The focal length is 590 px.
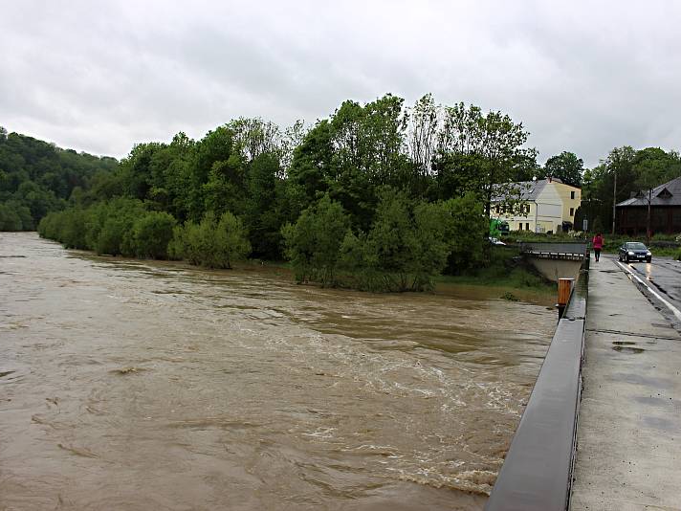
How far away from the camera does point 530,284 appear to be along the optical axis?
45159mm

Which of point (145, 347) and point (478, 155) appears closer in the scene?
point (145, 347)

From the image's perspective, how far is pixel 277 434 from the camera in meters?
9.53

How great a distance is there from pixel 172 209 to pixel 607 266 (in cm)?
5926

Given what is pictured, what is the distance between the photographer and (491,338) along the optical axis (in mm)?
19390

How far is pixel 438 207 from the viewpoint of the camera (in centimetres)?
4393

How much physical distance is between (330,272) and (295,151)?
22.1 m

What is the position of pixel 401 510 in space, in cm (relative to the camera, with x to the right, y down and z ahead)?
(72, 301, 694)

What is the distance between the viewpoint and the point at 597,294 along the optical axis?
1926 centimetres

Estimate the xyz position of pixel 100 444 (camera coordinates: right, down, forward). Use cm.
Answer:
(-366, 289, 908)

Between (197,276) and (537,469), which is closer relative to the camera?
(537,469)

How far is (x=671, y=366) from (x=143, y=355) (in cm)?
1202

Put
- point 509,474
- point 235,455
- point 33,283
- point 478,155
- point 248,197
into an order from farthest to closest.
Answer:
point 248,197, point 478,155, point 33,283, point 235,455, point 509,474

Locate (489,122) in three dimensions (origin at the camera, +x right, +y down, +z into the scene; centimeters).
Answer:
(1338, -1200, 5272)

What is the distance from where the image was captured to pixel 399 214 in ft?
126

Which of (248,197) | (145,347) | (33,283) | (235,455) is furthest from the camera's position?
(248,197)

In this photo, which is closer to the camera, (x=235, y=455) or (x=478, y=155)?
(x=235, y=455)

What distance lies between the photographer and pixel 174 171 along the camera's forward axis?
78.9 metres

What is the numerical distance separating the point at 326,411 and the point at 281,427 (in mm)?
1144

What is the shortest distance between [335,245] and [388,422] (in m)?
30.1

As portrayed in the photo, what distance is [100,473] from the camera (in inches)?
318

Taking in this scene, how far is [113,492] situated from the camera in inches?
295

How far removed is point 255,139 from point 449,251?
32439mm
